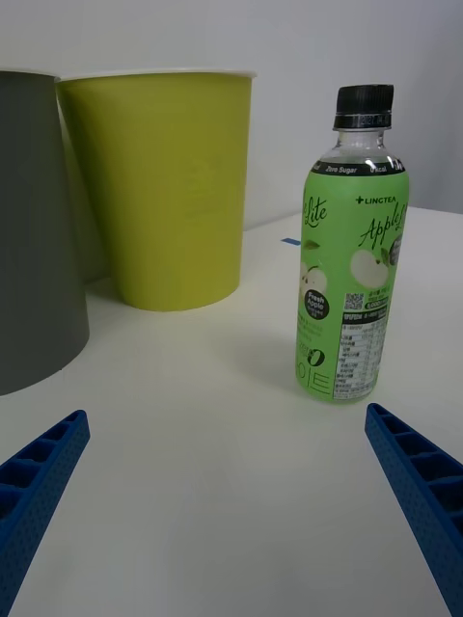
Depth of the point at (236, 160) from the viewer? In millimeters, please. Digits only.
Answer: 382
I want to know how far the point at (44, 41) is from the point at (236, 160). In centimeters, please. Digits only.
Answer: 24.3
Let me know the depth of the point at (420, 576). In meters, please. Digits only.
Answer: 0.171
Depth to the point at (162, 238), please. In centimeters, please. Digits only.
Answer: 38.1
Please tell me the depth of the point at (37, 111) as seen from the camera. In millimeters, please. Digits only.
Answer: 259
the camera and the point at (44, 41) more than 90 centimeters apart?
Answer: No.
